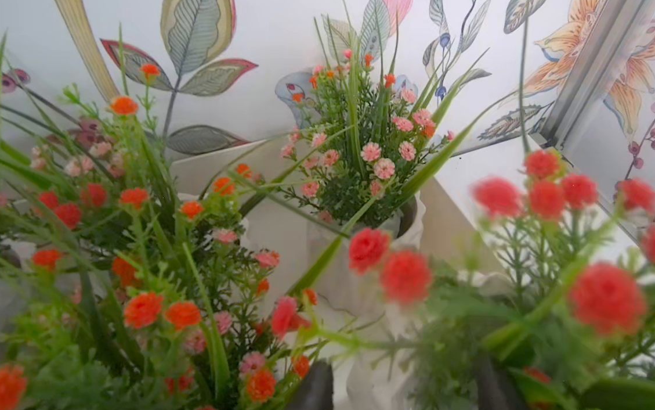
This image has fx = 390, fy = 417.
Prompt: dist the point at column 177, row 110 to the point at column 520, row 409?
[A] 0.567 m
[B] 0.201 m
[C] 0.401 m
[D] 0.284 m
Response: D

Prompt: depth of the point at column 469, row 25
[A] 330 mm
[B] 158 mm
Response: A

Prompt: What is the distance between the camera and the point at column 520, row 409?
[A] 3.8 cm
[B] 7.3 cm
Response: B

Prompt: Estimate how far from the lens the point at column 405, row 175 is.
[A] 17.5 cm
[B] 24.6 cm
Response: B

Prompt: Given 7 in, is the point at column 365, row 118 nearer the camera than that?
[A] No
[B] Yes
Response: A

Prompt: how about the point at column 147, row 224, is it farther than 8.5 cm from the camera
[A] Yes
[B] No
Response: A

